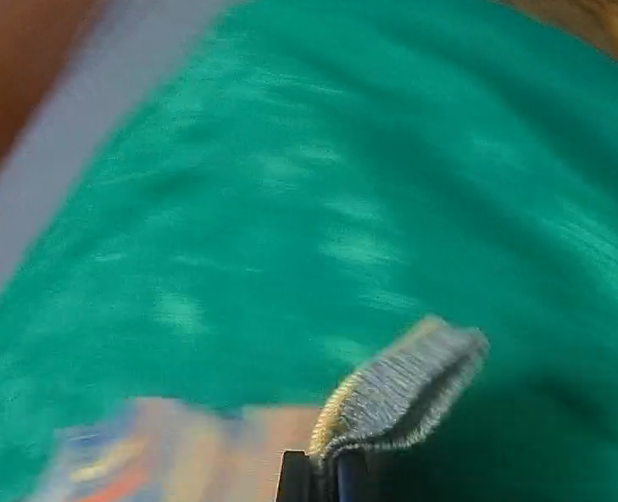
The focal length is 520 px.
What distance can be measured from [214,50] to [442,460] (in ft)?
2.43

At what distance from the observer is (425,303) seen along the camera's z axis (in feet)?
0.79

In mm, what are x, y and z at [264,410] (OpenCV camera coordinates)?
(-25, 88, 278)

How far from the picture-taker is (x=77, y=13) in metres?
1.42

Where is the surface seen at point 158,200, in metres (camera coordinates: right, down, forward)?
(-0.171, -0.060, 0.573)

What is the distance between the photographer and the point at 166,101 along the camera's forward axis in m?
0.80

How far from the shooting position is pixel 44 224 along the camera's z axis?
3.464 feet

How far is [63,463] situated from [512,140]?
1.466ft

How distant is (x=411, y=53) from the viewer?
0.41 meters

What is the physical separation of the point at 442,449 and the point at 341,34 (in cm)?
44.9

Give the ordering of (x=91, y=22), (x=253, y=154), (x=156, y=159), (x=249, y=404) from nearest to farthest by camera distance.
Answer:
1. (x=249, y=404)
2. (x=253, y=154)
3. (x=156, y=159)
4. (x=91, y=22)

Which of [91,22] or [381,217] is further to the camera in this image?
[91,22]

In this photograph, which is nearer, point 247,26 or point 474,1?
point 474,1

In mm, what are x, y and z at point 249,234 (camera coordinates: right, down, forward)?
(-44, -13, 381)

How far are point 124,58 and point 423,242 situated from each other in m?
1.24

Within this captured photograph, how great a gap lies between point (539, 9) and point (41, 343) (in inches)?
52.96

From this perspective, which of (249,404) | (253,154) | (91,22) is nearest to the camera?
(249,404)

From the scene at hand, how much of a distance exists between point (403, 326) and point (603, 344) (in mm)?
95

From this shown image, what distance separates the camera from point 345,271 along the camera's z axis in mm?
286

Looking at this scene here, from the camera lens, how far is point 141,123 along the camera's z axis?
33.01 inches

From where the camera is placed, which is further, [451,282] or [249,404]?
[249,404]

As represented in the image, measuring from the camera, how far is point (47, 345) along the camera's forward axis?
62.4 centimetres

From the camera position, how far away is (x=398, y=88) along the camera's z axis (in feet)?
1.24
